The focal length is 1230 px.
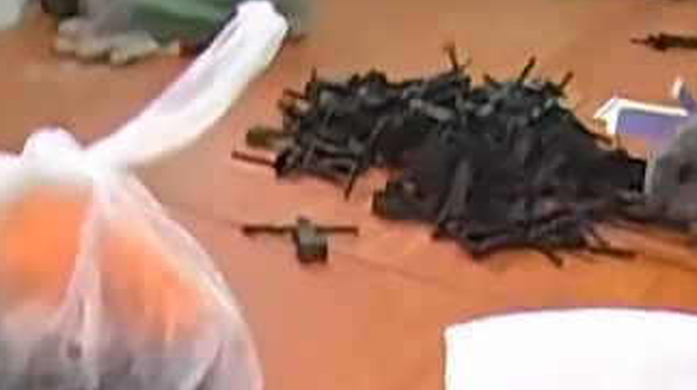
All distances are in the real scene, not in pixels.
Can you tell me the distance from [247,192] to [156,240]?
0.359 m

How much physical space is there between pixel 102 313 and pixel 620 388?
252 millimetres

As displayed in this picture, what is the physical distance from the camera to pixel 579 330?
0.526 meters

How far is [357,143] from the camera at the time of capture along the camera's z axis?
40.51 inches

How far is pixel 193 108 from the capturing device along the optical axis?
637 mm

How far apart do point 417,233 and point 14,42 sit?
0.519 m

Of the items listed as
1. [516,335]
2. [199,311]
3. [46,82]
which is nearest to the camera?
[516,335]

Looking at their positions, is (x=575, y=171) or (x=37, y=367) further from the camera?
(x=575, y=171)

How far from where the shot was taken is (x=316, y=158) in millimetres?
1015

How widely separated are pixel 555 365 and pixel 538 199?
1.465ft

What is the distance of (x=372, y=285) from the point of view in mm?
842

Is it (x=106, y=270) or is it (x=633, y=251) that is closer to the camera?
(x=106, y=270)

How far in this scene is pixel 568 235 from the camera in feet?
2.974

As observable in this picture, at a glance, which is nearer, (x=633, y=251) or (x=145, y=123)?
(x=145, y=123)

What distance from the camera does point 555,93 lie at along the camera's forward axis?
104.9 cm

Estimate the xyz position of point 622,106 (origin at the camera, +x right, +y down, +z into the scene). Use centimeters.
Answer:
(27.5, -8.9, 125.7)

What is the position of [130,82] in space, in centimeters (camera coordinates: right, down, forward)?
(-22.4, -11.5, 125.4)

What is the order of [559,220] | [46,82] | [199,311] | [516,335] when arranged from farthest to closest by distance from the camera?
[46,82] → [559,220] → [199,311] → [516,335]

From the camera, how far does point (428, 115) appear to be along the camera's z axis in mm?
990

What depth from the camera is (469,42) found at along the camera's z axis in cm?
181.0

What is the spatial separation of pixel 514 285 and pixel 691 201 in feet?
0.531

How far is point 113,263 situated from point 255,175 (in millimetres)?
390

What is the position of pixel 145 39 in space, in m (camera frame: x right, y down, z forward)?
(-0.216, -0.165, 1.298)
